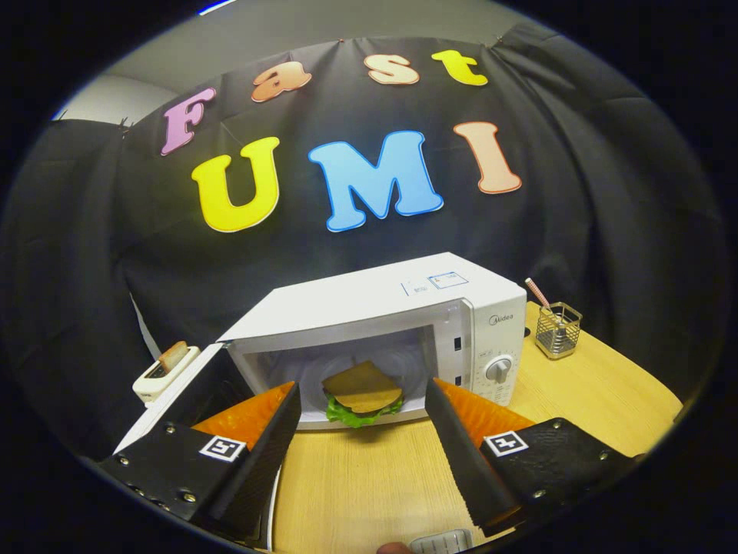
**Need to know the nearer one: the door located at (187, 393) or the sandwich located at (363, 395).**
the door

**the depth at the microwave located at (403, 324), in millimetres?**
276 millimetres

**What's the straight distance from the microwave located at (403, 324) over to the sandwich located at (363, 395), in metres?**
0.152 metres

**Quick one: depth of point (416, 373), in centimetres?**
39.5 centimetres

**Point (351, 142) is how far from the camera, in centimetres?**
62.6 centimetres

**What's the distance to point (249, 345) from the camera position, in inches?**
10.7 inches

